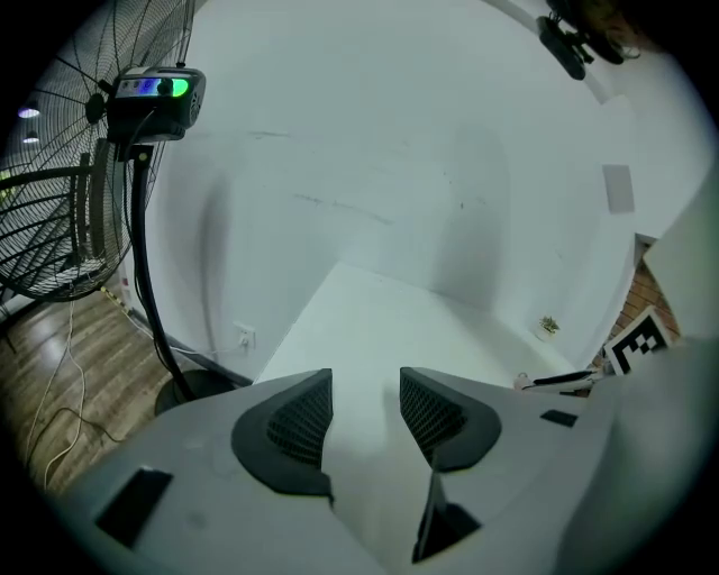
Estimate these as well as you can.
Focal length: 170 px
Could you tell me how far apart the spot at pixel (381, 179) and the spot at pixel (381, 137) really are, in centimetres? about 10.6 cm
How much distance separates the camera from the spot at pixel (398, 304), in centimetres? about 31.1 cm
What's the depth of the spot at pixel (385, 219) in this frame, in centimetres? about 40.0 cm
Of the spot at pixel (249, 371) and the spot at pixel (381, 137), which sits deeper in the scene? the spot at pixel (249, 371)
